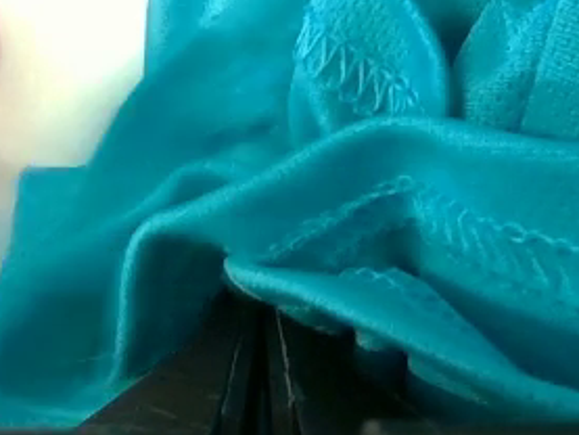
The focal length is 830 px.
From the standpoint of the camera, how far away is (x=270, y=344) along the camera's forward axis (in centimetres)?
11.2

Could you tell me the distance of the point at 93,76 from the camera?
0.684ft

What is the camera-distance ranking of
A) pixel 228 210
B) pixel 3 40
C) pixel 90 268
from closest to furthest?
pixel 228 210 → pixel 90 268 → pixel 3 40

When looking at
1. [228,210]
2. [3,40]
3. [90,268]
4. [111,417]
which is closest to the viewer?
[111,417]

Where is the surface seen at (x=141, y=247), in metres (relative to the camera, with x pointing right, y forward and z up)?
(-0.021, 0.115, -0.004)

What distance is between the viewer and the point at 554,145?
9.1 centimetres

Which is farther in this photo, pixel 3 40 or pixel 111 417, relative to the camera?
pixel 3 40

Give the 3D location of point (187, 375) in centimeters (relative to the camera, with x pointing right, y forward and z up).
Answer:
(-1.2, 9.7, -1.8)

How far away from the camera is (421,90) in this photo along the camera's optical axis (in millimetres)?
105

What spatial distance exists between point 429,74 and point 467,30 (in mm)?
11

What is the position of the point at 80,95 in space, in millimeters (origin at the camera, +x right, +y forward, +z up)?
(-55, 213, 32)

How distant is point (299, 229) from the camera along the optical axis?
10.9 cm

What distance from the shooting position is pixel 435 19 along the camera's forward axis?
0.112 metres

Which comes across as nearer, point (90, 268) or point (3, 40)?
point (90, 268)

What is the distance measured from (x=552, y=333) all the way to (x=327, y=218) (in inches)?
1.22

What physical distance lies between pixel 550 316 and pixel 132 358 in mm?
59

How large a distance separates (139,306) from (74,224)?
0.033 m

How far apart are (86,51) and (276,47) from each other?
0.101 meters

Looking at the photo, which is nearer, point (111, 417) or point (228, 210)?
point (111, 417)

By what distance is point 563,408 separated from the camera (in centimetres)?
8.7

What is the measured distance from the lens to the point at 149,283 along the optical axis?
0.117m

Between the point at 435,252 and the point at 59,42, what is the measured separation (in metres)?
0.156

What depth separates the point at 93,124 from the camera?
207mm
